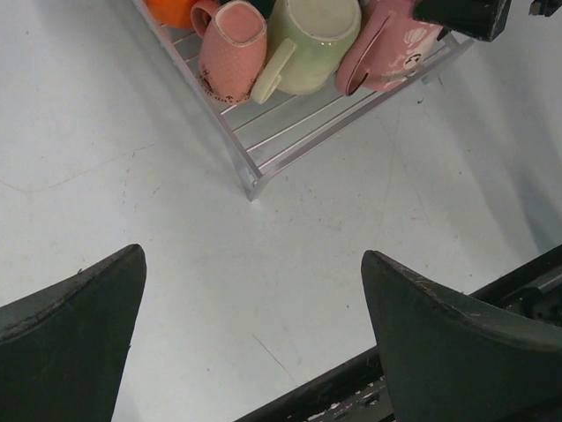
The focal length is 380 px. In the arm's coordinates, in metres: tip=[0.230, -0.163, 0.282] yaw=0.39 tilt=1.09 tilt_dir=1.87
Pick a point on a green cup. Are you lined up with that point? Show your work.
Green cup: at (314, 26)
Where the gripper would land if lowered vertically: (208, 278)
Offset right in the picture ≈ 0.082 m
Offset up in the picture ≈ 0.220 m
Picture right, in the arm's axes = (cos(yaw), sin(yaw)) = (cos(0.39), sin(0.39)) = (0.925, 0.380)
Picture up, in the arm's axes = (-sin(yaw), cos(yaw)) = (-0.380, 0.925)
Move = offset right · picture right + offset up · picture up = 0.082 · (0.925, 0.380) + 0.220 · (-0.380, 0.925) = (-0.008, 0.235) m
Goal = tip + move = (0.230, -0.163) + (-0.008, 0.235) = (0.222, 0.072) m
Distance to move = √((-0.008)² + 0.235²) = 0.235 m
Lined up (within 0.02 m)? 0.235 ≥ 0.02, so no
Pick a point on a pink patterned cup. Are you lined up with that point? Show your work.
Pink patterned cup: at (230, 26)
Where the gripper would land if lowered vertically: (208, 278)
Offset right in the picture ≈ 0.006 m
Offset up in the picture ≈ 0.209 m
Picture right, in the arm's axes = (cos(yaw), sin(yaw)) = (cos(0.39), sin(0.39)) = (0.925, 0.380)
Picture up, in the arm's axes = (-sin(yaw), cos(yaw)) = (-0.380, 0.925)
Move = offset right · picture right + offset up · picture up = 0.006 · (0.925, 0.380) + 0.209 · (-0.380, 0.925) = (-0.074, 0.196) m
Goal = tip + move = (0.230, -0.163) + (-0.074, 0.196) = (0.156, 0.033) m
Distance to move = √((-0.074)² + 0.196²) = 0.210 m
Lined up (within 0.02 m)? 0.210 ≥ 0.02, so no
